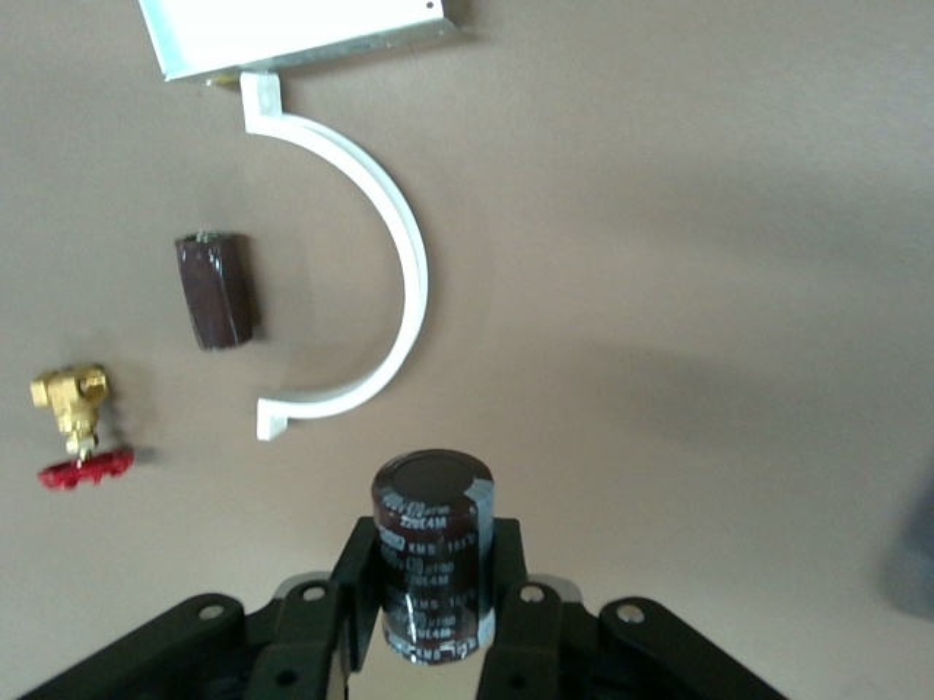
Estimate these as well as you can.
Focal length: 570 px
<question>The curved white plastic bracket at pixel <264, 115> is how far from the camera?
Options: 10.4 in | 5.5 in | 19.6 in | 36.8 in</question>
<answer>10.4 in</answer>
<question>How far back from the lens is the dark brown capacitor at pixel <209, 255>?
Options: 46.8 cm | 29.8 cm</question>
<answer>29.8 cm</answer>
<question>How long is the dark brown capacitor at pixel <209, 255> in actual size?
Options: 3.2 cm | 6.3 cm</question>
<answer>6.3 cm</answer>
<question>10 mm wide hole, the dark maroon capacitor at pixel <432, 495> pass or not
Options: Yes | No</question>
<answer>No</answer>
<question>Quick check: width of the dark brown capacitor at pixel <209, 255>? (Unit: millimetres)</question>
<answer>31 mm</answer>
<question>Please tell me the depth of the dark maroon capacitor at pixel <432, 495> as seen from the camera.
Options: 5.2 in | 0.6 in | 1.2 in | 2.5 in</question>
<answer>5.2 in</answer>
